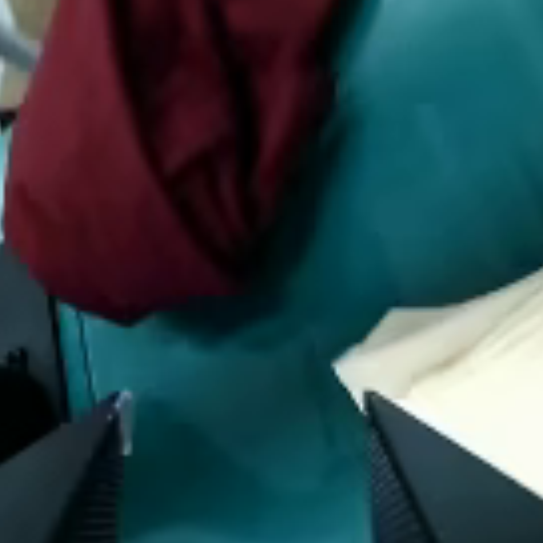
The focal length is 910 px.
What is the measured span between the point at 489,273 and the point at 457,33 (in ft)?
0.353

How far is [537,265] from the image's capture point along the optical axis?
1.150ft

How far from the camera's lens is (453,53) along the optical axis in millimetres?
395

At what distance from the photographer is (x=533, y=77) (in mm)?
371

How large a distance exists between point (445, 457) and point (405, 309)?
0.236 metres

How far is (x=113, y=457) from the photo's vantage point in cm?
14.9

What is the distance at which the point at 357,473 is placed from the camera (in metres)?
0.373

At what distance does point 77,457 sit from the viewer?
133mm

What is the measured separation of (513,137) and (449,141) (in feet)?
0.088

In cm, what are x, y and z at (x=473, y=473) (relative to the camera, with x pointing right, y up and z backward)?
(2.9, -2.9, -13.5)

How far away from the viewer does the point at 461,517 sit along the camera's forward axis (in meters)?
0.124

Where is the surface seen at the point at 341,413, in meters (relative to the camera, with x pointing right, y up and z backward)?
(0.029, -0.059, -0.385)

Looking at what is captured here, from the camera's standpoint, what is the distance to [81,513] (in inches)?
5.17

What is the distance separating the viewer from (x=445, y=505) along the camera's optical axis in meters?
0.129

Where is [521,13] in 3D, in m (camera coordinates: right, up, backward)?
(0.100, 0.104, -0.381)
